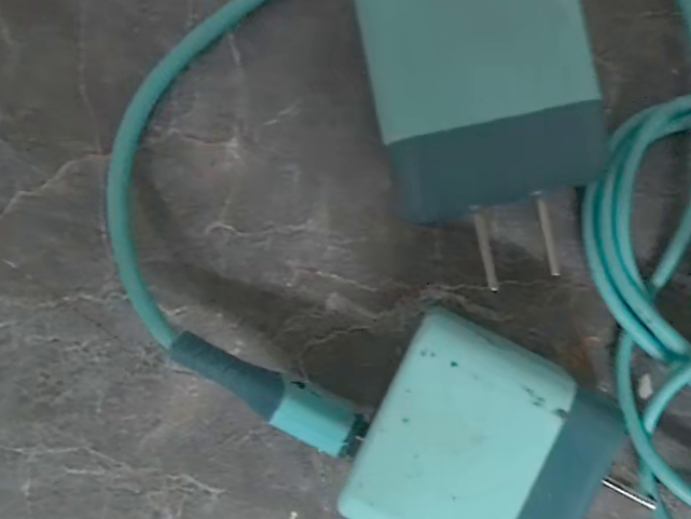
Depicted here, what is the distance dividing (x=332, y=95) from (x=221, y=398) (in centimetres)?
6.4

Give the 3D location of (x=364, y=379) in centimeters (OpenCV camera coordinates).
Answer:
(0.5, 2.4, 16.4)

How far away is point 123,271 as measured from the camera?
158 millimetres

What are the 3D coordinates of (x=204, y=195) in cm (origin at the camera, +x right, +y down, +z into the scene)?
(-2.6, -1.2, 16.6)

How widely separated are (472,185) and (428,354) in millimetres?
31

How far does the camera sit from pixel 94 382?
17.1cm

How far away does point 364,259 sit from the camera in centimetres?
16.3

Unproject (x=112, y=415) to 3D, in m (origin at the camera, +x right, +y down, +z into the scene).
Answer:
(-0.044, 0.031, 0.170)

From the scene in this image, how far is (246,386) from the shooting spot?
149mm

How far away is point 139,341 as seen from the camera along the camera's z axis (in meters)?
0.169

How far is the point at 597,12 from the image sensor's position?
0.154 m

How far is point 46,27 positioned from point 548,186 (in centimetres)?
10.2

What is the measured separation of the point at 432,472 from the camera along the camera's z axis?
5.41 inches

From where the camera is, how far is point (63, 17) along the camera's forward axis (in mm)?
168

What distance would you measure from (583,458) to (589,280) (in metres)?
0.041

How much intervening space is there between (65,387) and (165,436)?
0.021 m

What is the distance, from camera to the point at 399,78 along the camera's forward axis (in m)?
0.136
